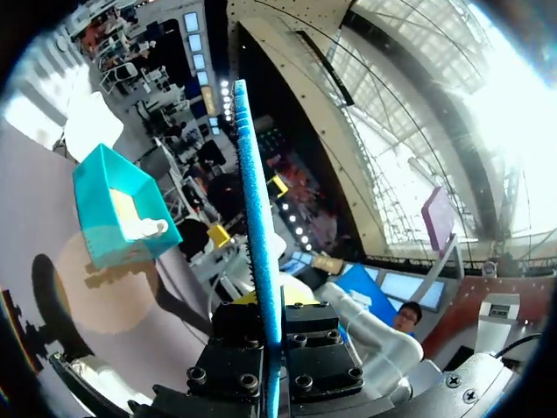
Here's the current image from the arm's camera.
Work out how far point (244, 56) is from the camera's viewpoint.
It's 5213 mm away.

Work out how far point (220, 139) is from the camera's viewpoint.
It's 6610 mm away.

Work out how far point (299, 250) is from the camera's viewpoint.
It's 6336 mm away.

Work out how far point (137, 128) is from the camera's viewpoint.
It's 3267 mm away.

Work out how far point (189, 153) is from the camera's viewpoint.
It's 5734 mm away.

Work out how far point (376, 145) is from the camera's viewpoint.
It's 5013 mm away.

